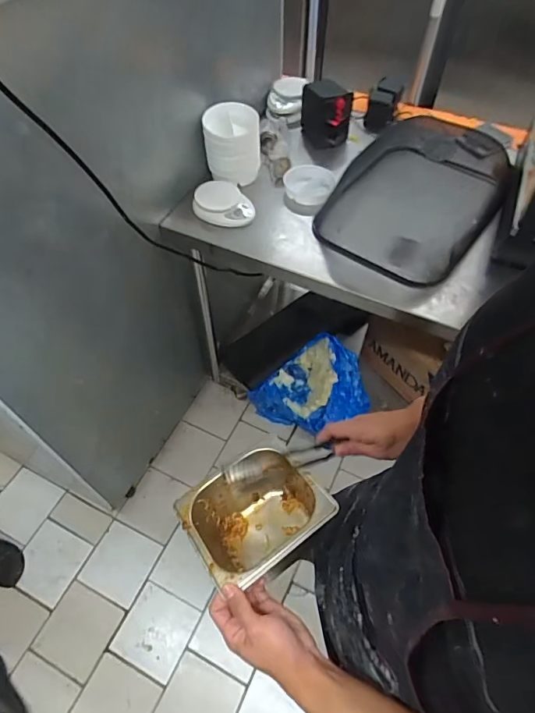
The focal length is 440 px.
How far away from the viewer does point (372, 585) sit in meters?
0.436

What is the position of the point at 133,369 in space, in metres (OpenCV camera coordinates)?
(-0.386, 0.037, 1.272)

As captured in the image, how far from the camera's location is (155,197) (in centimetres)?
104.6

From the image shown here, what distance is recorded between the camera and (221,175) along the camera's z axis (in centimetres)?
103.6

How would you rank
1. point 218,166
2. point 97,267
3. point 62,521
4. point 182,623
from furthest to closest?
point 62,521
point 182,623
point 218,166
point 97,267

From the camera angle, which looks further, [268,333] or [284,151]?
[268,333]

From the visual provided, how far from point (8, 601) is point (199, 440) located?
72.1 cm

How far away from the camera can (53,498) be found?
1.533m

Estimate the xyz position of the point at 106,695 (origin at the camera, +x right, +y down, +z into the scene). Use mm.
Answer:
(-432, 910, 1184)

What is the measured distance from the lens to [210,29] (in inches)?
39.75

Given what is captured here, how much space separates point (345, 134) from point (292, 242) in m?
0.388

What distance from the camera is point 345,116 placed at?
1.094m

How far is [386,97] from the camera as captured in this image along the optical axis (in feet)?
3.820

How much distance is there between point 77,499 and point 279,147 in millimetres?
1236

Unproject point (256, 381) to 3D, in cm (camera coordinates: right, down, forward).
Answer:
(-3.5, 8.3, 148.6)

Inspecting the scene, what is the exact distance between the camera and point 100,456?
1307mm

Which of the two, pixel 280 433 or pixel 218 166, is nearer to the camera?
pixel 218 166

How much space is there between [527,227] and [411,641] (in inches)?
30.10

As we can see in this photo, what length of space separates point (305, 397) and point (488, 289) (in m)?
0.723

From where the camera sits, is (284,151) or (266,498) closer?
(266,498)

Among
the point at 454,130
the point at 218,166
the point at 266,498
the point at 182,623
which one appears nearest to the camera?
the point at 266,498

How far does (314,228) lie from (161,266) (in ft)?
1.240

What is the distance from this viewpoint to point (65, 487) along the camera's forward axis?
145.0 centimetres
